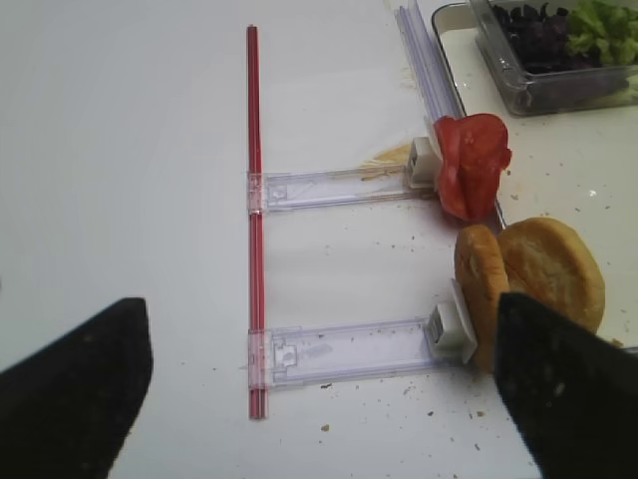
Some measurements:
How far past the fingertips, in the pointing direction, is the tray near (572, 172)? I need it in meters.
0.286
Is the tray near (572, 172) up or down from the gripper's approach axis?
down
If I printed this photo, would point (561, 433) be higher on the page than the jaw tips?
no
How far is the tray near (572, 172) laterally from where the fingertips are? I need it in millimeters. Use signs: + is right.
210
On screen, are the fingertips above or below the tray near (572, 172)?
below
